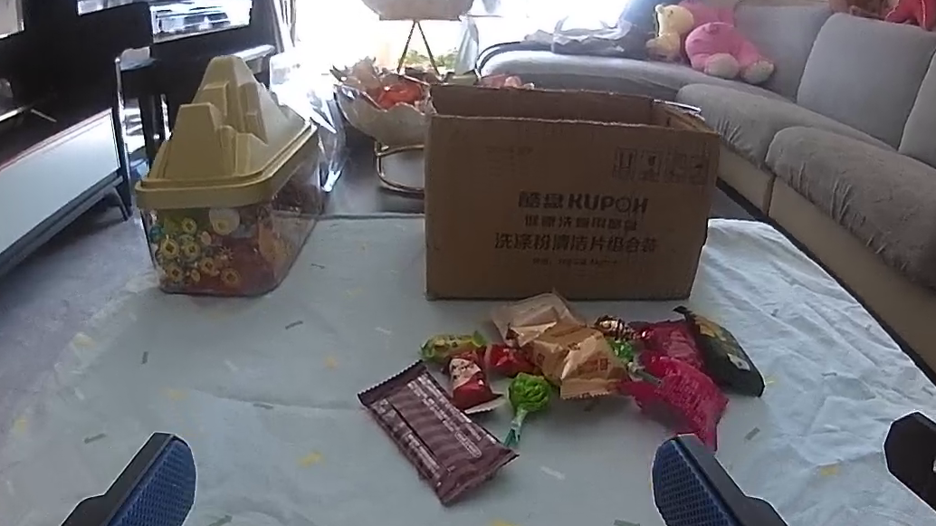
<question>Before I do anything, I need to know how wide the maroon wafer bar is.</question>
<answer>4.0cm.</answer>
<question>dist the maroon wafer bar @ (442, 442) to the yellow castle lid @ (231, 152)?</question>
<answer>27.9cm.</answer>
